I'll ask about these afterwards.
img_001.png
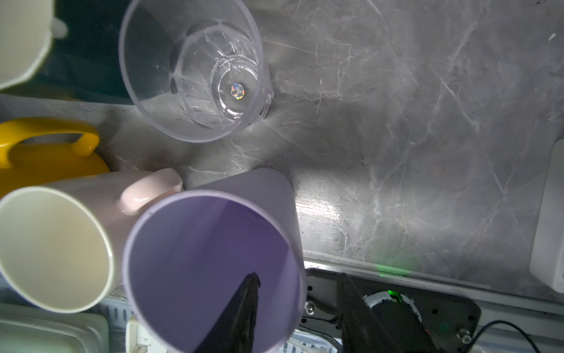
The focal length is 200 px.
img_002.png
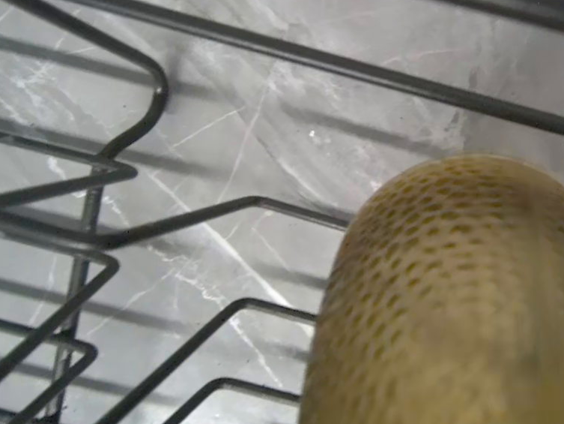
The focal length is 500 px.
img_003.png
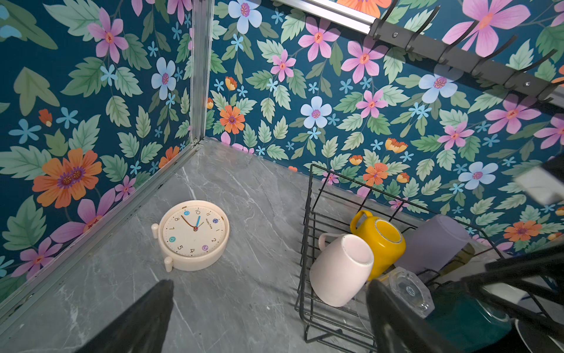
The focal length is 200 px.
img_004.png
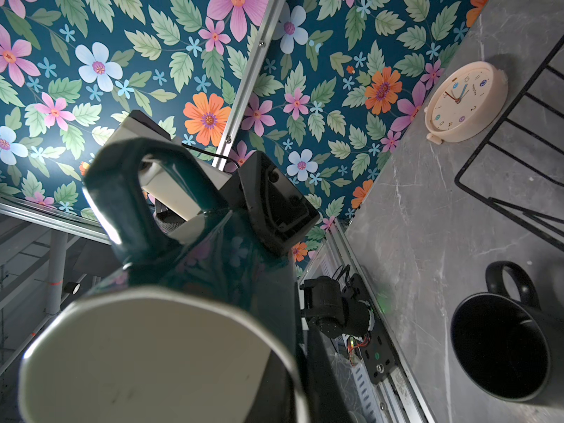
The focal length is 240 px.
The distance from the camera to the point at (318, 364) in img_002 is 8.3 cm.
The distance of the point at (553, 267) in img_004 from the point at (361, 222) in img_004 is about 37.2 cm.
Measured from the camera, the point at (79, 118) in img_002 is 19.5 cm away.
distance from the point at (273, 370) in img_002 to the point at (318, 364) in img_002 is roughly 10.6 cm
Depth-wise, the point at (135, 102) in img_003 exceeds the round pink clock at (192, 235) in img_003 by 5.6 cm.
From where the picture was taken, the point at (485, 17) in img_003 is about 40.4 cm away.
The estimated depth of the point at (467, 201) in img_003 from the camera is 61.9 cm.
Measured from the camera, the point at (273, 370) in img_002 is 18.5 cm away.
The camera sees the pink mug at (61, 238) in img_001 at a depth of 14.6 cm.
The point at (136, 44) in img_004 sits 51.9 cm from the camera.
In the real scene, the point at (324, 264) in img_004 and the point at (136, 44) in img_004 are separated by 68.6 cm, point to point.
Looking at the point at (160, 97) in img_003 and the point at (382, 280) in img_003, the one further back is the point at (160, 97) in img_003.
